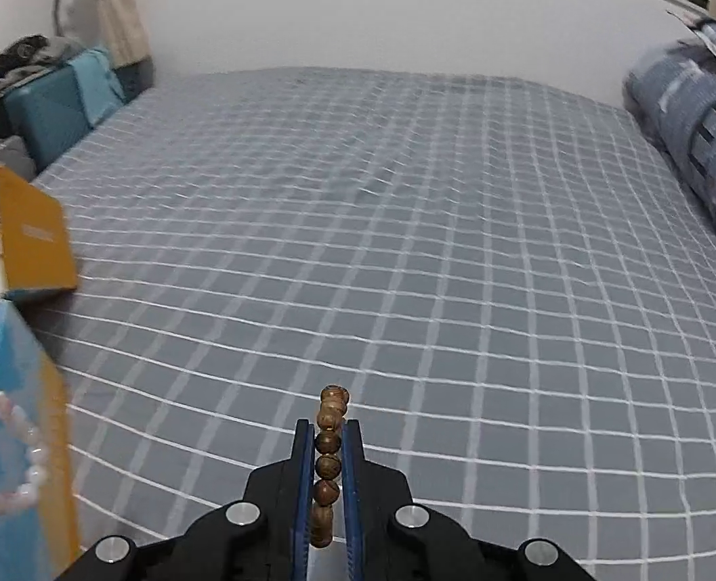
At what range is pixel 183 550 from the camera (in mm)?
55

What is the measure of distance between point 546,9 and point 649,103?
34.3 centimetres

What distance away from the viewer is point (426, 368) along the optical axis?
0.351m

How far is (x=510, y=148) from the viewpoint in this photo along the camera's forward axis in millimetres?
749

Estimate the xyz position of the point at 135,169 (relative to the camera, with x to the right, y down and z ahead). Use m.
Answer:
(-0.448, -0.259, 0.742)

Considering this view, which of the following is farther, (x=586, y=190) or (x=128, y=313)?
(x=586, y=190)

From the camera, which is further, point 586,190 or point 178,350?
point 586,190

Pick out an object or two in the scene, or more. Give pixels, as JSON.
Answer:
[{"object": "brown wooden bead bracelet", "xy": [328, 452]}]

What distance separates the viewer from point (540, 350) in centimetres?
36.8

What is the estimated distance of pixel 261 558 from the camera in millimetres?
61

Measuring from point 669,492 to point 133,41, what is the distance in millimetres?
1506

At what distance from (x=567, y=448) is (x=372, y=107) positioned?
814 mm

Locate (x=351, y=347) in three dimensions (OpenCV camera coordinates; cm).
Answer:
(-0.6, 5.1, 37.4)

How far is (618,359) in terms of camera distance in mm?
355

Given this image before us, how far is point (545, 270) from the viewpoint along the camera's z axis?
1.555 feet

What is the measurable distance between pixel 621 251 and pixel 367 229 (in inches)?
14.37

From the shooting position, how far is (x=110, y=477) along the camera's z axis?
0.261 m

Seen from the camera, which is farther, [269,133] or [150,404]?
[269,133]
